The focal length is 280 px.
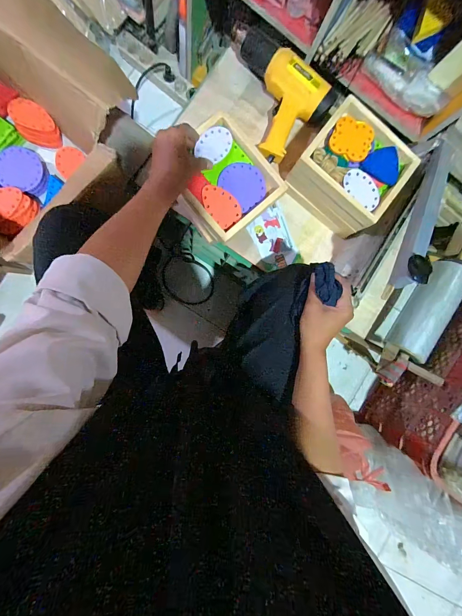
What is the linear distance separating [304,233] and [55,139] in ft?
1.86

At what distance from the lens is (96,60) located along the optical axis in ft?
1.54

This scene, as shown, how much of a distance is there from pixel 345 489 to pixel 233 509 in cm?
16.9

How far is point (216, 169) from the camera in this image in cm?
50.5

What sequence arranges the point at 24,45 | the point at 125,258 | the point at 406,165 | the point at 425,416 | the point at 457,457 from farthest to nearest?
the point at 425,416
the point at 457,457
the point at 406,165
the point at 24,45
the point at 125,258

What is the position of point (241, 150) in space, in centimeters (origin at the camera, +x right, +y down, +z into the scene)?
(2.0, -29.3, 51.6)

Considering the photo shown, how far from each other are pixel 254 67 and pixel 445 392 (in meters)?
0.93

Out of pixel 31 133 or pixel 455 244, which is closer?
pixel 31 133

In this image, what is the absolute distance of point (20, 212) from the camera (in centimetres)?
54.7

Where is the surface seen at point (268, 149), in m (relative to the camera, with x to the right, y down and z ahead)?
(0.077, -0.325, 0.569)

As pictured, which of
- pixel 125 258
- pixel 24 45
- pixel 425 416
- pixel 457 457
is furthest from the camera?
pixel 425 416

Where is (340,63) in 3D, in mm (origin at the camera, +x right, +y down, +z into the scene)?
(225, -502, 568)

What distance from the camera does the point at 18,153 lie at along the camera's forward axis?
567mm

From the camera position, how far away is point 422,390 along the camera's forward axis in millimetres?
840

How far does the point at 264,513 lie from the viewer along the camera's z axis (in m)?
0.41

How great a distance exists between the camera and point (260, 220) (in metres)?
0.60

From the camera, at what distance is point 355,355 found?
986mm

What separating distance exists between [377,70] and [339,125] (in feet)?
0.63

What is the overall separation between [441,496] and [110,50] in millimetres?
1571

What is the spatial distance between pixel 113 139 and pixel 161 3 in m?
0.51

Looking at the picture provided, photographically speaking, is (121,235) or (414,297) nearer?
(121,235)

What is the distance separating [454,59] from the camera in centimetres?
51.0

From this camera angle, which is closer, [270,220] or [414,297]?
[270,220]
